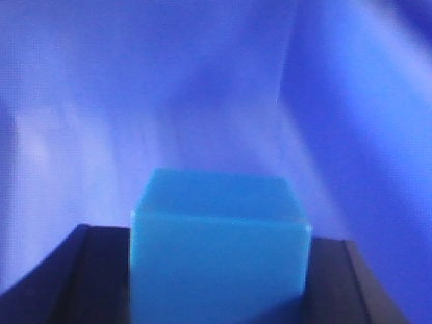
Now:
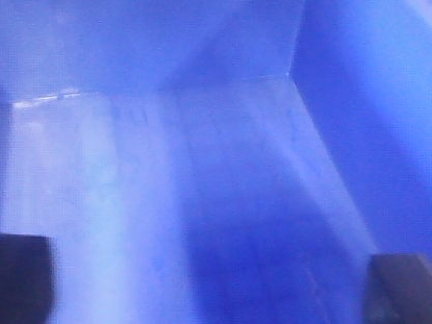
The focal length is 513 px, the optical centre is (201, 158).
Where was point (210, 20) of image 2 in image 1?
[204, 46]
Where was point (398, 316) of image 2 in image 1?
on the gripper
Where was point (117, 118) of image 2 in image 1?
[116, 137]
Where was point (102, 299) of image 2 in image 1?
hidden
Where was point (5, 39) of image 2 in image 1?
[13, 64]
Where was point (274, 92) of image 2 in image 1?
[264, 112]
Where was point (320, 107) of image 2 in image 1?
[306, 127]
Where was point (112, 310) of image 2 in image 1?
hidden
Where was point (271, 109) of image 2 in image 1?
[261, 128]
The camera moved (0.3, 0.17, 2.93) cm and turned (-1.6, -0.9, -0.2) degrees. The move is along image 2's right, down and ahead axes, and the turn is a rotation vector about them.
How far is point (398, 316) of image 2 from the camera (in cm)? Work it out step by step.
Match in image 1: it moves with the camera, so can't triangulate
Depth by eye ≈ 8.7 cm
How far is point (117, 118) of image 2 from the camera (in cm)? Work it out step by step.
Match in image 1: (116, 137)
Lens distortion: small
Corrected for the turn = (116, 137) rotated by (1.6, 0.9, 0.2) degrees = (124, 122)
Parallax in x = 124 − 117 = 7 px, too small to triangulate
Depth by eye ≈ 46.6 cm
